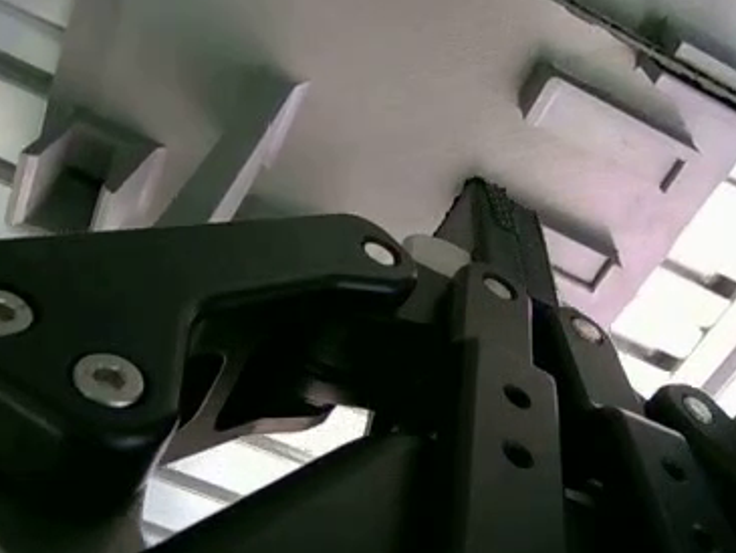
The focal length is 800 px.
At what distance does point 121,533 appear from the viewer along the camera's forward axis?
7.8 cm

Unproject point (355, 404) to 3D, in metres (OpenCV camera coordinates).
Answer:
(-0.002, 0.018, 0.116)

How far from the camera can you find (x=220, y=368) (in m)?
0.104

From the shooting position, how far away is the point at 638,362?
31.6 centimetres

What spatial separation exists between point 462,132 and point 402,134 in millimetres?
20

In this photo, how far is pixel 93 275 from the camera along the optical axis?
0.090m

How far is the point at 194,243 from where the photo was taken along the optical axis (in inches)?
4.05

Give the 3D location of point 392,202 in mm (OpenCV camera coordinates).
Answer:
(9, -26, 284)

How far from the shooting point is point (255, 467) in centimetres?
36.9

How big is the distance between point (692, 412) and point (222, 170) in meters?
0.132

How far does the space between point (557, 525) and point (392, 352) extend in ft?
0.140

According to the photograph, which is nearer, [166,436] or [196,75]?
[166,436]

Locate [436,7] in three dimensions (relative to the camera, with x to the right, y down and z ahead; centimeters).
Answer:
(2.1, -8.4, 24.8)

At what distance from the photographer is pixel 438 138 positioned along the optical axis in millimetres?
269

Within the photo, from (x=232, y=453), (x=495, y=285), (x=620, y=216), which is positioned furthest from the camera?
(x=232, y=453)

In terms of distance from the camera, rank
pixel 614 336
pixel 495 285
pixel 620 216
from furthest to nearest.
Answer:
1. pixel 614 336
2. pixel 620 216
3. pixel 495 285

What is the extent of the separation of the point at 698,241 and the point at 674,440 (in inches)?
8.07

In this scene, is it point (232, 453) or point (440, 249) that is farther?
point (232, 453)

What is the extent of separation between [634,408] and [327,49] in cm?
18.0

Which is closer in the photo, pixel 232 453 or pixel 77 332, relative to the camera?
pixel 77 332

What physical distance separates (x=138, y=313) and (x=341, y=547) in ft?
0.109

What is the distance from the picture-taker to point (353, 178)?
281 millimetres

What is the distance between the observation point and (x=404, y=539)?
7.8 cm
